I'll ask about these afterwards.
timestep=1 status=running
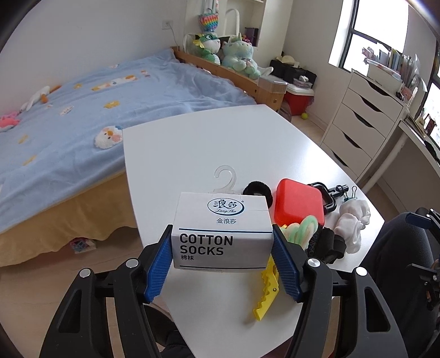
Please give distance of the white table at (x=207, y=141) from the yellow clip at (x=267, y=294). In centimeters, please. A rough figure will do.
23 cm
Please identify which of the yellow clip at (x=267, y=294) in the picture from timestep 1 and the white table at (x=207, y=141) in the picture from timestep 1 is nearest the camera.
the yellow clip
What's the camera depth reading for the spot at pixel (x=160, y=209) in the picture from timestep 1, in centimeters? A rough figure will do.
19 cm
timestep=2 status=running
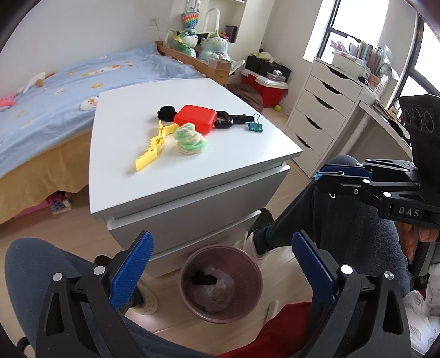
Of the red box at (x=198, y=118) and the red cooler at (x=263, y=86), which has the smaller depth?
the red box
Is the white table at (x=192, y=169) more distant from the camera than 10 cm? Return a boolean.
true
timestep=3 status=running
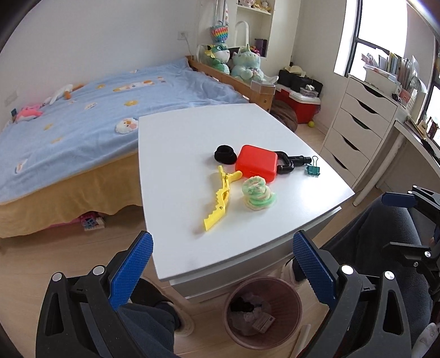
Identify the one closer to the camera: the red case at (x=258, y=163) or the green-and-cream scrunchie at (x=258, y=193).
the green-and-cream scrunchie
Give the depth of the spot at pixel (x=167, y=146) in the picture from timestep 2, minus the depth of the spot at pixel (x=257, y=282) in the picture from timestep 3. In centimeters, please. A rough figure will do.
-17 cm
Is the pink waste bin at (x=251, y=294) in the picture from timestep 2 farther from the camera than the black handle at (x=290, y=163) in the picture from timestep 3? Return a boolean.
true
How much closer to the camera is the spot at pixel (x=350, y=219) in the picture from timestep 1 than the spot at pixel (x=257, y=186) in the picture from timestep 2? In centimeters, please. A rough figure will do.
15 cm
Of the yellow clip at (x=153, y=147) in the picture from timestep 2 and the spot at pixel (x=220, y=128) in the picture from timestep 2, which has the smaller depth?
the yellow clip at (x=153, y=147) in the picture from timestep 2
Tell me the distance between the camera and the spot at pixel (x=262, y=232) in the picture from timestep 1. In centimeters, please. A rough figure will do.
10 cm
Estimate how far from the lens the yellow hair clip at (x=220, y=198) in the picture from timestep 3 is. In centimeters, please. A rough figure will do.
21 cm
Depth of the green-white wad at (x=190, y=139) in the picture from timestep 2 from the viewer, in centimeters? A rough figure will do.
22 cm
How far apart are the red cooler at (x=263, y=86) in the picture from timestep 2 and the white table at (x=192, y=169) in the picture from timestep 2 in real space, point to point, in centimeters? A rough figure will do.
152 cm
